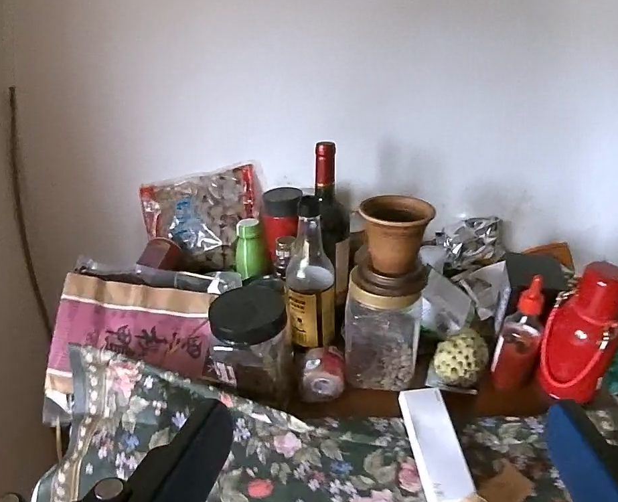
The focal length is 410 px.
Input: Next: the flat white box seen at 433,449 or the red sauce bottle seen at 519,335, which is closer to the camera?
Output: Of the two, the flat white box seen at 433,449 and the red sauce bottle seen at 519,335, the one nearest the camera is the flat white box.
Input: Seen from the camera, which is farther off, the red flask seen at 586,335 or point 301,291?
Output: Of the red flask seen at 586,335 and point 301,291, the one farther from the camera is point 301,291.
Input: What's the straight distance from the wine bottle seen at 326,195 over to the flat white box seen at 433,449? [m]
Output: The flat white box seen at 433,449 lies at a distance from the wine bottle seen at 326,195 of about 0.352 m.
